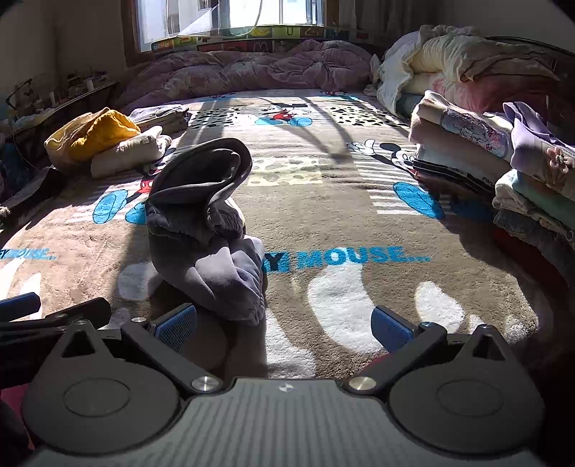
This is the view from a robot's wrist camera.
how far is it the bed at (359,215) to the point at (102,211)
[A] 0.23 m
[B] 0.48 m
[B] 0.48 m
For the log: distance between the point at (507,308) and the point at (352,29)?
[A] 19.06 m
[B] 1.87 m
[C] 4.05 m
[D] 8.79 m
[B] 1.87 m
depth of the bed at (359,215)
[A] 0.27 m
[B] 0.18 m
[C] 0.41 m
[C] 0.41 m
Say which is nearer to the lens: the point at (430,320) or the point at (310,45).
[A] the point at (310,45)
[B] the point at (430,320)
[B] the point at (430,320)
